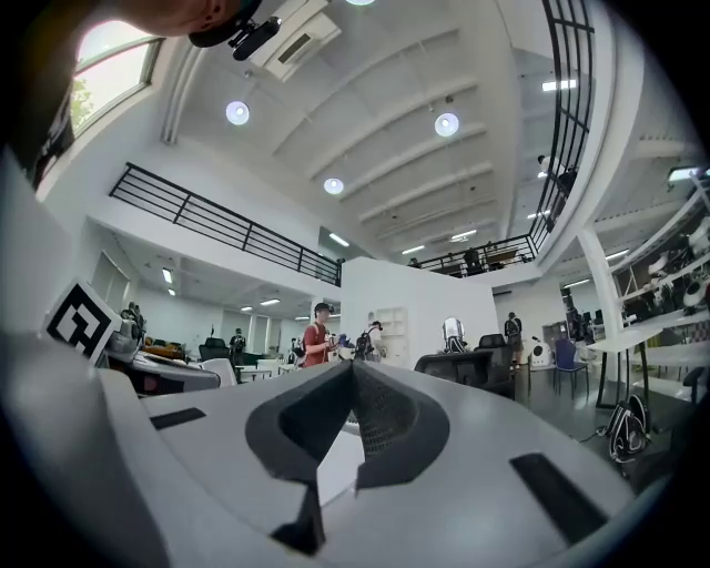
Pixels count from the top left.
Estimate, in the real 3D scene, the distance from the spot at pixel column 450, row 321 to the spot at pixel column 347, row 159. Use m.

4.997 meters.

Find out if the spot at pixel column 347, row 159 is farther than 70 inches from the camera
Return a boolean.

True

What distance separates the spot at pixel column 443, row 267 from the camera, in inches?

198.0 inches.

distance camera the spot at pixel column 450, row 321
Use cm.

304.1 centimeters.

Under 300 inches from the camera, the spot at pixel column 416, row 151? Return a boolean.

True

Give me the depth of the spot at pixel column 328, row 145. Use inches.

148.3 inches.

